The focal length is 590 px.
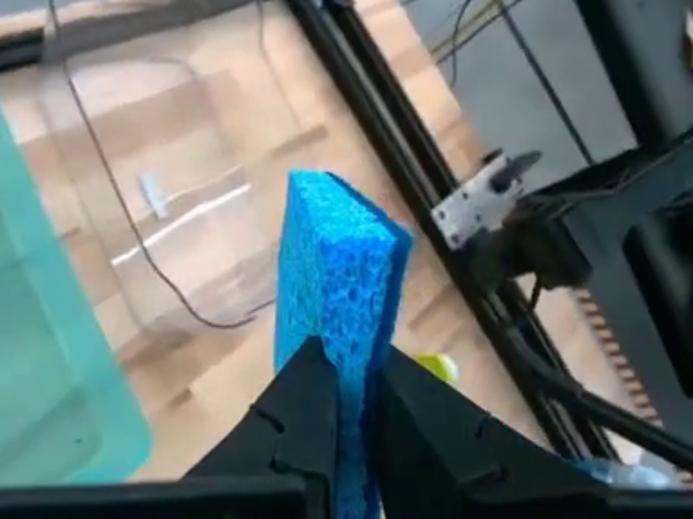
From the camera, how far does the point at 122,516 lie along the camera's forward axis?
34 millimetres

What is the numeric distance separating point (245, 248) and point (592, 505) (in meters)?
0.48

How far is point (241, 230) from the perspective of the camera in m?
0.51

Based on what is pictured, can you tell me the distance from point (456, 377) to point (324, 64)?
36.1cm

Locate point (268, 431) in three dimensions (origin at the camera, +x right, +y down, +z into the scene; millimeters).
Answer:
(-9, 21, 69)

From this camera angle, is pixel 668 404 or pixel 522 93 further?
pixel 522 93

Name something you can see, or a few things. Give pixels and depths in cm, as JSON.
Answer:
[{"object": "flat blue sponge", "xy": [339, 286], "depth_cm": 9.6}]

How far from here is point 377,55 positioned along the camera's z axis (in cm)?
66.8

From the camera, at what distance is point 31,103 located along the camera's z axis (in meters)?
0.42

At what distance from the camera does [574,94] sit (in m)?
2.77

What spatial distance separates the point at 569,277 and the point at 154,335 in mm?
384

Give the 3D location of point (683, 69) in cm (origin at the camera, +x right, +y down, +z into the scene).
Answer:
(47.2, -26.8, 85.7)

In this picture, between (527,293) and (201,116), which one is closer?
(201,116)

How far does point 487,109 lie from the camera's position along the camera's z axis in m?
2.35

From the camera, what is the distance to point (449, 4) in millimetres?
2389

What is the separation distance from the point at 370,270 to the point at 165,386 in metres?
0.38

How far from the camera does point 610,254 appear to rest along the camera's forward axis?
569 mm

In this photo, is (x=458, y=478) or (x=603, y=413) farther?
(x=603, y=413)
